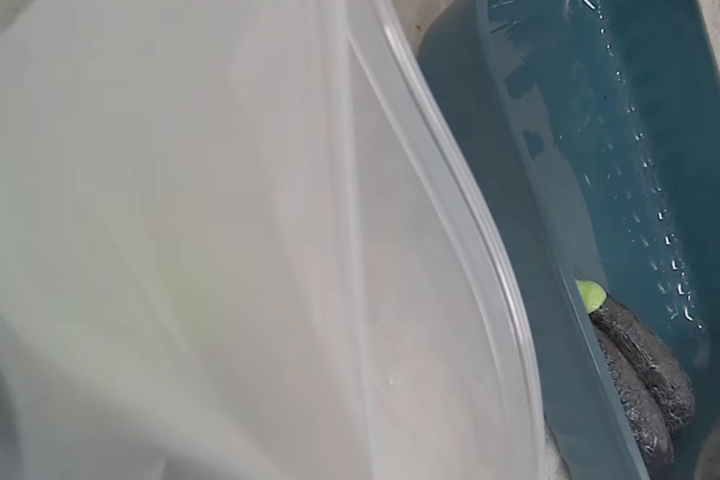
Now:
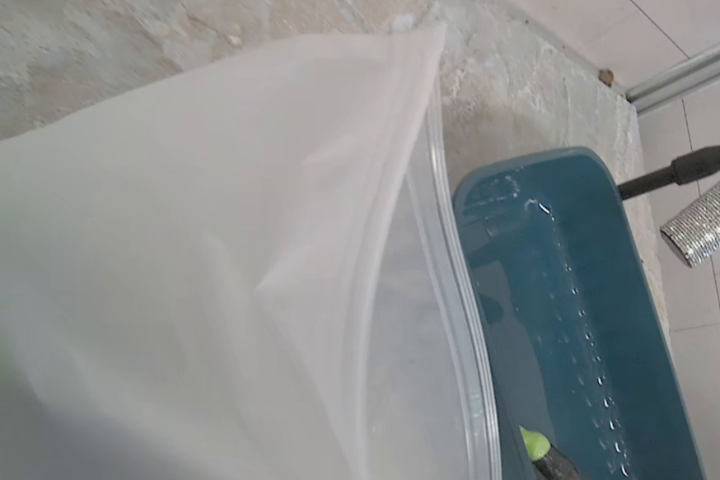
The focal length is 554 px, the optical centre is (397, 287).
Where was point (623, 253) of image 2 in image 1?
[691, 53]
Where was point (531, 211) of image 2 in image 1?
[573, 9]
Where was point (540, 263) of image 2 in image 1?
[586, 79]
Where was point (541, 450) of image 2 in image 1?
[596, 301]
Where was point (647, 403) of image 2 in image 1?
[717, 235]
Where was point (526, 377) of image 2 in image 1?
[575, 217]
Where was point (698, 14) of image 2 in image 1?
out of view
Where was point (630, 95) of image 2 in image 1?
out of view
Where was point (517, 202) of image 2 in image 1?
out of view
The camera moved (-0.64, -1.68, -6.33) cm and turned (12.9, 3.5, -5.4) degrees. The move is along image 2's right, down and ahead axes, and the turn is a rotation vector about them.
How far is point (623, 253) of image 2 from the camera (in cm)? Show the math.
Match in image 1: (691, 53)
Lens distortion: small, but non-square pixels can throw off triangulation
Depth by eye ≈ 50.2 cm
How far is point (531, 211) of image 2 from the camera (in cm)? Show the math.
Match in image 1: (573, 9)
Lens distortion: small, but non-square pixels can throw off triangulation
Depth by eye ≈ 51.5 cm
